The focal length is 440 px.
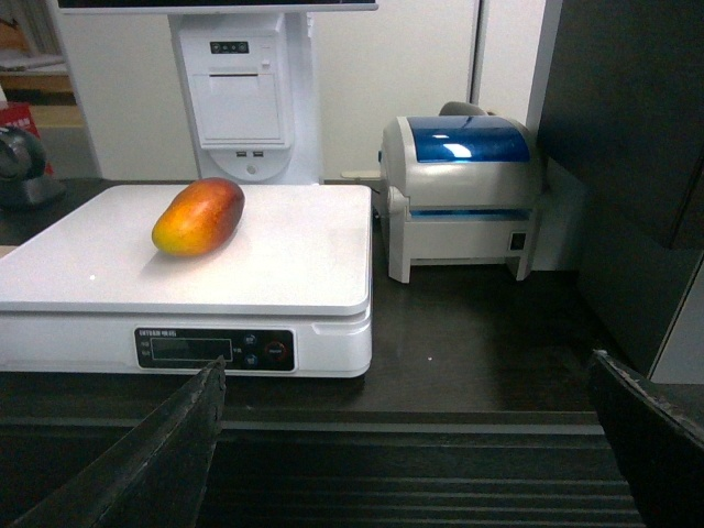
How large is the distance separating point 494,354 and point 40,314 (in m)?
0.400

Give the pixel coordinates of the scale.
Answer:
(286, 257)

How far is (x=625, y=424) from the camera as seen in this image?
0.085m

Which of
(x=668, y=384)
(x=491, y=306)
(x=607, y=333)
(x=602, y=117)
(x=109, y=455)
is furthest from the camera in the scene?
(x=491, y=306)

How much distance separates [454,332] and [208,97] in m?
0.426

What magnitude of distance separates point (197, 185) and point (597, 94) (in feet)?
1.174

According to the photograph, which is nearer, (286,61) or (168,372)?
(168,372)

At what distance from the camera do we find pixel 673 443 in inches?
2.95

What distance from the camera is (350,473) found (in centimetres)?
40.4

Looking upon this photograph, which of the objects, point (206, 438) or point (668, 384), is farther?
point (668, 384)

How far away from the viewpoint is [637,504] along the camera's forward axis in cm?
8.6

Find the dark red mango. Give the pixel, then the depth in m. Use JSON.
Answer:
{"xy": [198, 216], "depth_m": 0.393}

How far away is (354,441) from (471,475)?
11.4 cm

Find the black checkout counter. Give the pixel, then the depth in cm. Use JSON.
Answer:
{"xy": [474, 341], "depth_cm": 45.0}

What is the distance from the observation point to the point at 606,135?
341mm

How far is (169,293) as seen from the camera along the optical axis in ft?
1.194

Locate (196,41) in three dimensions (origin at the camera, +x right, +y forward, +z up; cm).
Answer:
(-20.0, 53.9, 28.4)

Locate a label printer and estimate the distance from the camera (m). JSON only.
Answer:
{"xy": [462, 193], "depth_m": 0.484}

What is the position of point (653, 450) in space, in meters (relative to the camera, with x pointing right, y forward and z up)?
(0.052, 0.079, -0.031)

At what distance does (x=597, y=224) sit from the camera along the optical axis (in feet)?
1.585

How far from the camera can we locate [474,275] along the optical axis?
1.837ft
